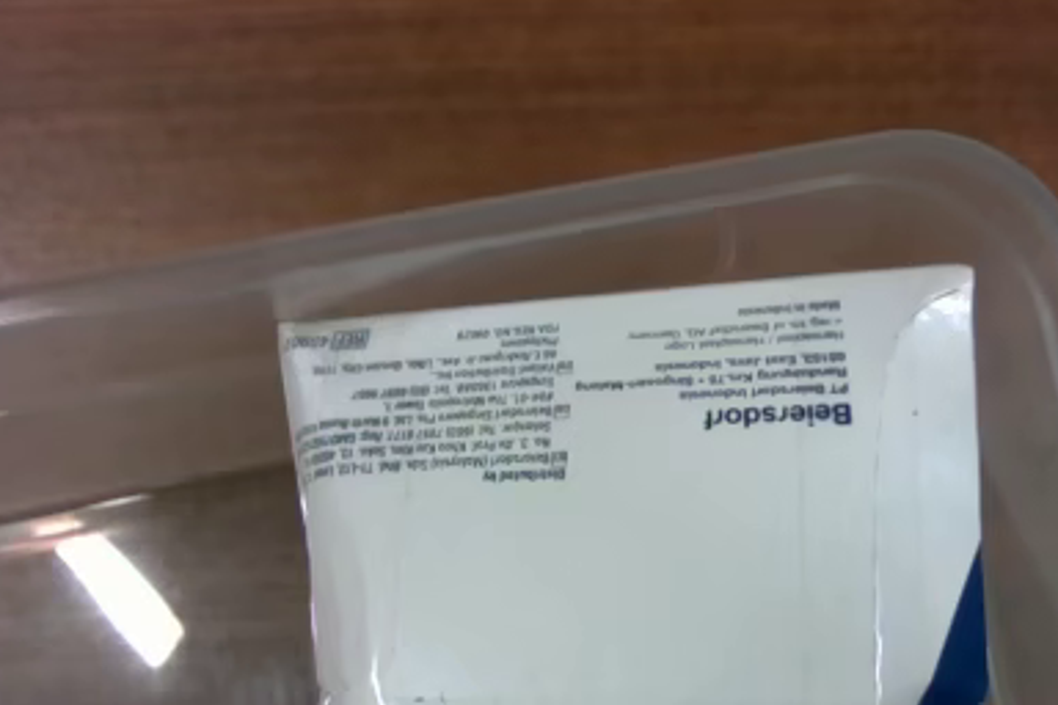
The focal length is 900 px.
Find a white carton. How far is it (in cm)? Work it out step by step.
Position in the image: (643, 483)
Edge pixels: (316, 626), (979, 598)
Apparent span = sqrt((979 - 316)^2 + (626 - 598)^2) = 664 px
Physical span: about 6.2 cm
Distance from the camera = focal length * physical span / apparent span = 900 * 6.2 / 664 = 8.4 cm
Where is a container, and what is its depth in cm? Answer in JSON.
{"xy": [42, 447], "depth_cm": 18.6}
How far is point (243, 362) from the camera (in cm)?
18.9
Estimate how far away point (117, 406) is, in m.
0.19
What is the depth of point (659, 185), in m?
0.20
